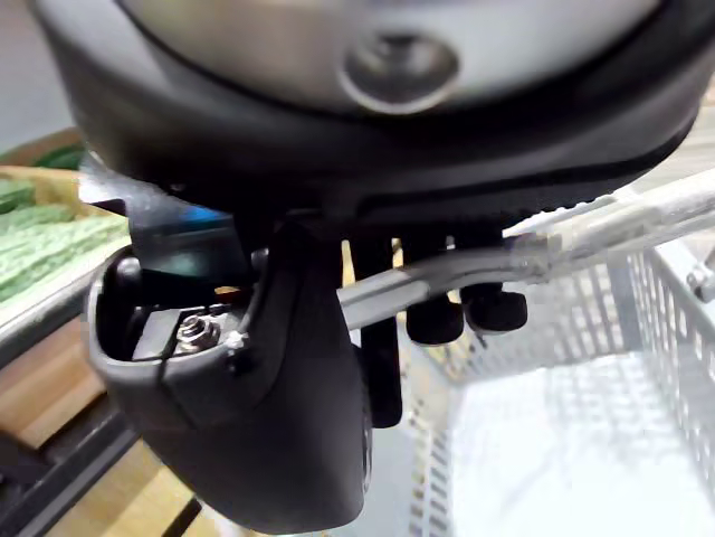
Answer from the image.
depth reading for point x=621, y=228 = 0.097 m
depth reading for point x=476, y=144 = 0.050 m
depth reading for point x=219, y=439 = 0.055 m
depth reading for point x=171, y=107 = 0.044 m
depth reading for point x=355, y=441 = 0.081 m
